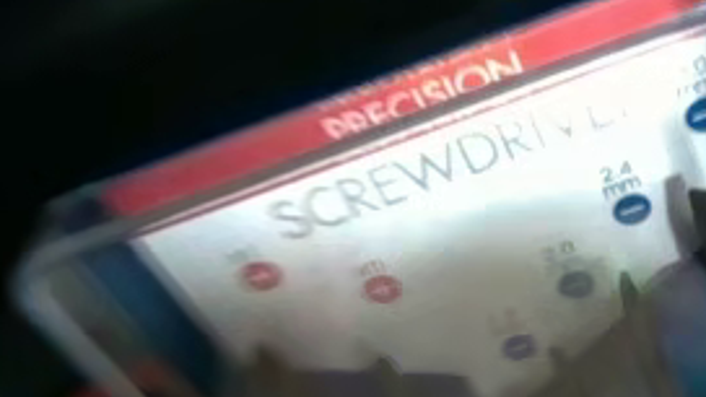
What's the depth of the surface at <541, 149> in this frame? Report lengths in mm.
Close to 76 mm.
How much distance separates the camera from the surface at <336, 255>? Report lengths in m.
Looks like 0.085 m.
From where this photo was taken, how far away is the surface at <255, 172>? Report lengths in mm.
81 mm or so.
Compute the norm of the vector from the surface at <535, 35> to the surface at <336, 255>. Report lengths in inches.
Straight line: 1.2 in.
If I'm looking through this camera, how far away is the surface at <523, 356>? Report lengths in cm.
It's about 8.9 cm away.
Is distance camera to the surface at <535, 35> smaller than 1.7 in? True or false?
False
